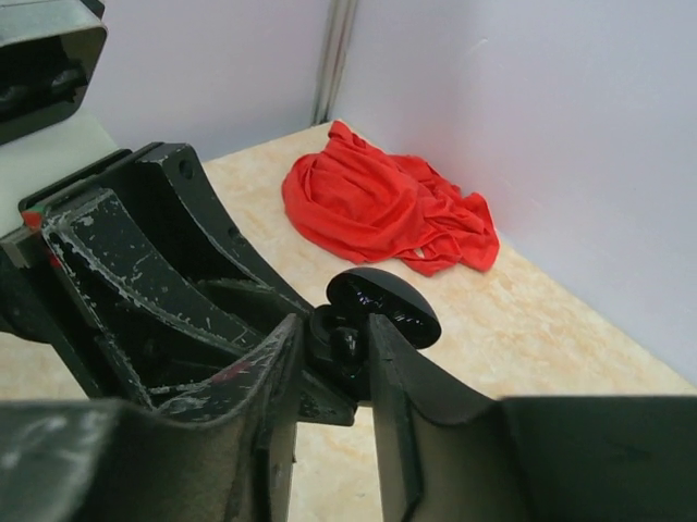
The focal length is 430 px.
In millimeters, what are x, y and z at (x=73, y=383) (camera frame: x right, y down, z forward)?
(-278, 120, 427)

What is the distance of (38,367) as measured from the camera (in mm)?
429

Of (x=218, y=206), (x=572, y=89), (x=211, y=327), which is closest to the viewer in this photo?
(x=211, y=327)

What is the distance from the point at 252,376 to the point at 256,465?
0.020 m

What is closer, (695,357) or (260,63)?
(695,357)

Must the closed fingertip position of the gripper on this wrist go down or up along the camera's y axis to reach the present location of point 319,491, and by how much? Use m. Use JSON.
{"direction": "down", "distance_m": 0.200}

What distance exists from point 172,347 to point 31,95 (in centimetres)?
8.9

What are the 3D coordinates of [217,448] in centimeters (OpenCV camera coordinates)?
(-1.5, 2.2, 5.0)

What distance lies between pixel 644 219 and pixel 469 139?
282 millimetres

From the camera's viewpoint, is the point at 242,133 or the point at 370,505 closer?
the point at 370,505

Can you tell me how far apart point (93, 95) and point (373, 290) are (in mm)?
578

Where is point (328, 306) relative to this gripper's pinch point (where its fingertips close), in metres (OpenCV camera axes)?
(-0.004, -0.004, 0.016)

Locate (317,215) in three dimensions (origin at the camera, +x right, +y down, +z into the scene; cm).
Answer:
(-4.5, -7.1, 62.3)

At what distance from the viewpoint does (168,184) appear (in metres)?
0.154

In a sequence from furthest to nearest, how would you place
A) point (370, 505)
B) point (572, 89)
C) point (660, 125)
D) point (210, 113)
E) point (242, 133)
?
1. point (242, 133)
2. point (210, 113)
3. point (572, 89)
4. point (660, 125)
5. point (370, 505)

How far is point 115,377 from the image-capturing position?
15.8 cm

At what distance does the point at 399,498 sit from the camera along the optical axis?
0.284ft

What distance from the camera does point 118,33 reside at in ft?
1.740

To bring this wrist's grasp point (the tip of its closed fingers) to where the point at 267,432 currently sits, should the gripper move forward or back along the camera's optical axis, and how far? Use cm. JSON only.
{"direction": "back", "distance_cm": 6.5}

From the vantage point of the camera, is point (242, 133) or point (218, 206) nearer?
point (218, 206)

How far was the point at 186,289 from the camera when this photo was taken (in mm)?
148

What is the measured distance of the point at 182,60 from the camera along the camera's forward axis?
0.614 meters

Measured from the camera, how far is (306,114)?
0.879m

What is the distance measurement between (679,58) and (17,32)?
2.017 feet

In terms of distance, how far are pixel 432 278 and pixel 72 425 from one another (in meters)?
0.618

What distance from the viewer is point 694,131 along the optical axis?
495 millimetres

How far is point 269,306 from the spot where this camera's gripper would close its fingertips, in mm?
39
